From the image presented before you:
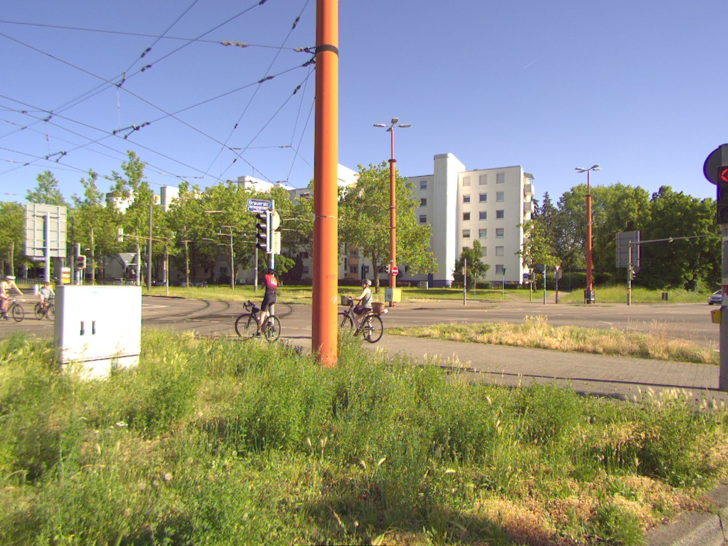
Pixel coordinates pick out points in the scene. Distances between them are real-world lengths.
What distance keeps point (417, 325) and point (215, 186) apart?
45.7 meters

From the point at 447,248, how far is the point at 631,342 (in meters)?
61.3

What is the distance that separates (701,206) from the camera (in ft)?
186

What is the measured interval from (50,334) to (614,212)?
87298mm

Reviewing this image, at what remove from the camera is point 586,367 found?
26.5 ft

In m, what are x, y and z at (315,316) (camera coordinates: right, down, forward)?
(-0.83, 0.71, 7.55)

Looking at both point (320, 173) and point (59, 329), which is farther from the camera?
point (320, 173)

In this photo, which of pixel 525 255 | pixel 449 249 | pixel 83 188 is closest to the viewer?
pixel 83 188

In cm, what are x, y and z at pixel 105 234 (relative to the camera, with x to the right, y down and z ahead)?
(-4097, -592, 6974)

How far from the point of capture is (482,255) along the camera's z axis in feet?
238

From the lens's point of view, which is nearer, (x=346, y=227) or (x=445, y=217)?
(x=346, y=227)

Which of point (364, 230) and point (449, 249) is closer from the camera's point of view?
point (364, 230)

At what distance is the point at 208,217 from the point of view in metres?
59.3

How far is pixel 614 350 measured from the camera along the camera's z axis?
33.4ft

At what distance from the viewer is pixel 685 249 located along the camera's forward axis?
186ft

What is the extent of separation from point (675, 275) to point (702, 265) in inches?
520

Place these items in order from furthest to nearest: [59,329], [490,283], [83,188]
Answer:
[490,283] > [83,188] > [59,329]

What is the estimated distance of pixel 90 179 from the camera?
162 feet

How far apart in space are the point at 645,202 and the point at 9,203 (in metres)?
97.0

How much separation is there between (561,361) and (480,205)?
6684 cm

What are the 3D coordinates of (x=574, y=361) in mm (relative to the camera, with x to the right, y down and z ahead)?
(4038, 1635, 8728)

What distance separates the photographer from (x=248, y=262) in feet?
249

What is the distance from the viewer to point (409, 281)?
73.6 meters
